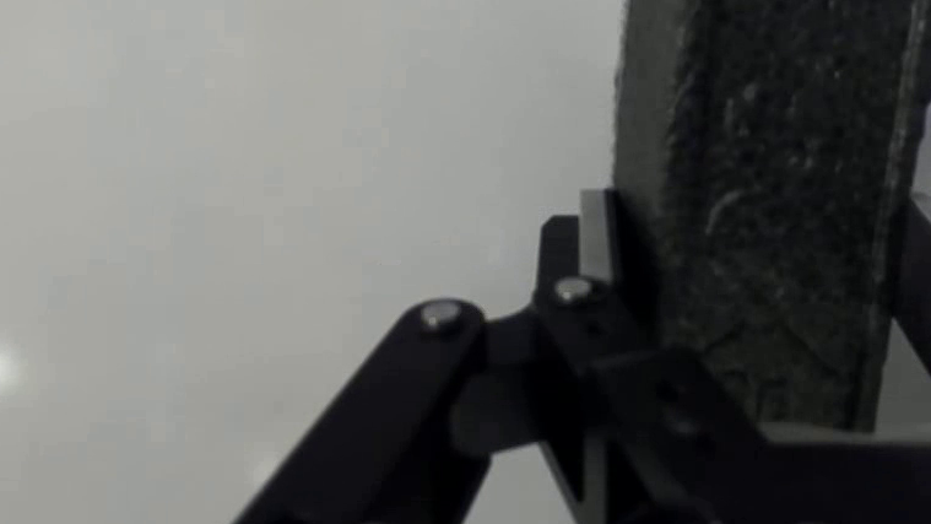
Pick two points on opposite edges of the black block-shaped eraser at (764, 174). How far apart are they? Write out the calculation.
Real span ≈ 5.0 cm
Edge pixels: (615, 152), (906, 195)
Span in pixels = √((906 - 615)² + (195 - 152)²) = 294 px
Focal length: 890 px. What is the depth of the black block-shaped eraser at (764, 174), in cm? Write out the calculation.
Depth = focal length × real span / span in pixels = 890 × 5.0 / 294 = 15.1 cm
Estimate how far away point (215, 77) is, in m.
0.191
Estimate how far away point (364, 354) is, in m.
0.188
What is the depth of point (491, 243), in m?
0.203
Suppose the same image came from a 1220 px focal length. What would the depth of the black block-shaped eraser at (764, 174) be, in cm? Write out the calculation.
Depth = focal length × real span / span in pixels = 1220 × 5.0 / 294 = 20.7 cm
